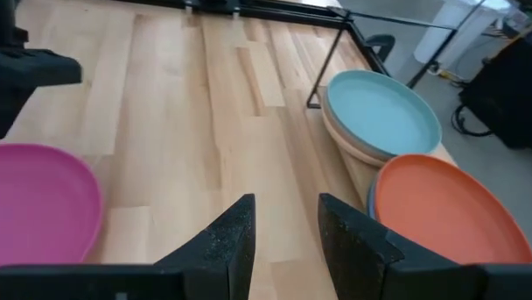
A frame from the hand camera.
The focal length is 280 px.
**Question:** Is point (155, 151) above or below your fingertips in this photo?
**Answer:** Above

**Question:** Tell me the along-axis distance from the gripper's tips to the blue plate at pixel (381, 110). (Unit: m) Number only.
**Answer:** 0.388

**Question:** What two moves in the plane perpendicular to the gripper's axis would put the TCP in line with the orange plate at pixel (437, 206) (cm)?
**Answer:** right by 21.6, down by 13.6

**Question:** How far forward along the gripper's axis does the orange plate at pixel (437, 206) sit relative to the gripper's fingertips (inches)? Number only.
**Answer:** 8.9

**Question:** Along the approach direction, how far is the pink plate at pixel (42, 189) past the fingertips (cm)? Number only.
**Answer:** 19.6

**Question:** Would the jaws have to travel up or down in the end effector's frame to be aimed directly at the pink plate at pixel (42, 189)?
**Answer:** down

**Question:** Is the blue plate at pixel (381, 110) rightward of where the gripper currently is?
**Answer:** Yes

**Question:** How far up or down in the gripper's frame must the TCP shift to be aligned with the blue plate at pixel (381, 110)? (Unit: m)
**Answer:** down by 0.043

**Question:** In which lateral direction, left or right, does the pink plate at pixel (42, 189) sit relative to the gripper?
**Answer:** left

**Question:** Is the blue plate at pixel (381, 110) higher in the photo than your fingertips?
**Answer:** Yes

